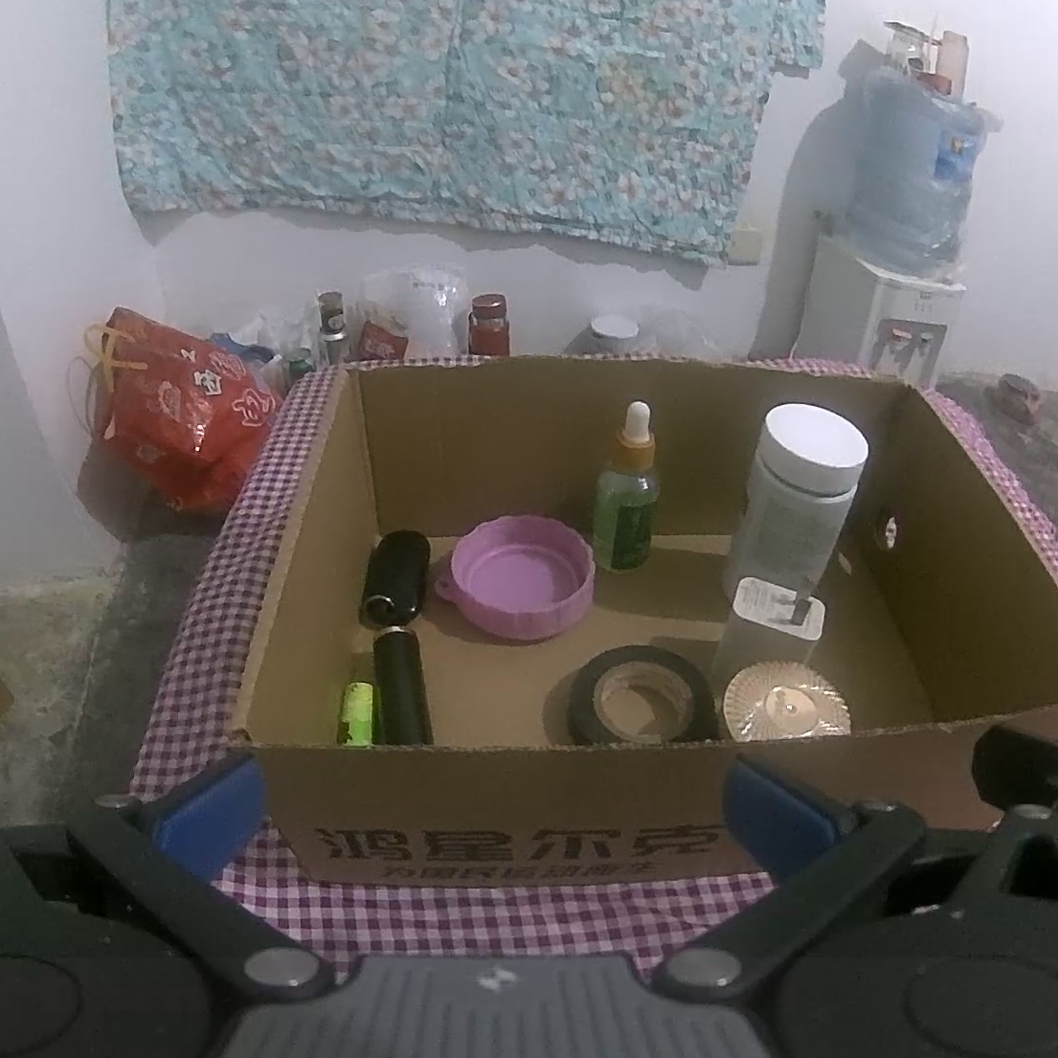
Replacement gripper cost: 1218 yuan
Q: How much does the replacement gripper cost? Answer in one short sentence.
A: The replacement gripper costs 1218 yuan.
Q: For the green dropper bottle at x=627, y=505 and the open cardboard box at x=488, y=801, whose distance to the camera is larger?
A: the green dropper bottle
Q: If I'm looking through this camera, how far away is the green marker at x=356, y=712? A rough figure will do.
A: 362 mm
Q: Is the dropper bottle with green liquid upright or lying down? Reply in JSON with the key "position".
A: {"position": "upright"}
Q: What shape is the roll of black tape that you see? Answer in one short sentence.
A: The roll of black tape is ring-shaped.
Q: How wide is the purple lid at x=522, y=576 from the gripper's point of view? A rough figure will do.
A: 84 mm
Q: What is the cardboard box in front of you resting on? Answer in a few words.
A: A purple and white checked cloth
